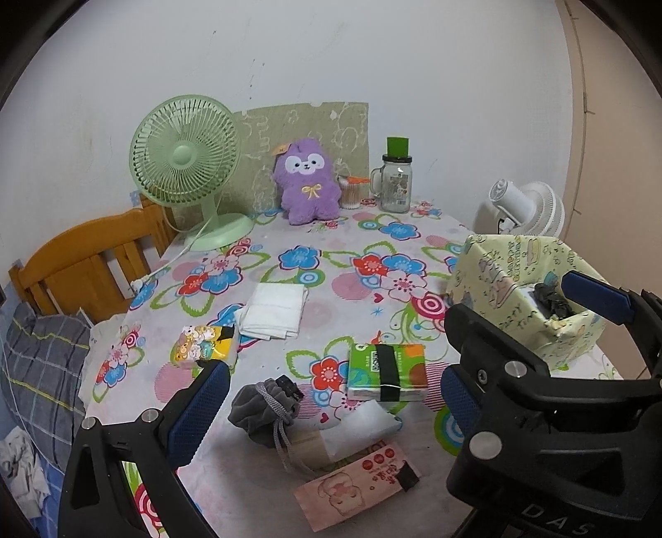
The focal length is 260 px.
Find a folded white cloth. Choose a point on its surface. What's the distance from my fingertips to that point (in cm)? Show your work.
Where the fingertips would meet: pixel (333, 355), depth: about 13.1 cm
Folded white cloth: pixel (275, 311), depth: about 29.7 cm
Forward = object depth - fingertip depth = 29.7 - 13.1 = 16.6 cm
Right of the fingertips: about -6.9 cm
Down from the fingertips: about -0.9 cm
Distance = sqrt(forward^2 + right^2 + down^2) = sqrt(16.6^2 + (-6.9)^2 + (-0.9)^2) = 18.0 cm
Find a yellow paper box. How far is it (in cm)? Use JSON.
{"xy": [517, 290], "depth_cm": 18.4}
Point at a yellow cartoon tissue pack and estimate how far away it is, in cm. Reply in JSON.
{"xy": [203, 346], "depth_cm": 25.0}
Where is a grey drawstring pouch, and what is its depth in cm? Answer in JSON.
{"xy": [265, 410], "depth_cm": 18.5}
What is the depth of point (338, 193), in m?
0.57
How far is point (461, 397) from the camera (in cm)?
7.7
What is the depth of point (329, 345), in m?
0.28
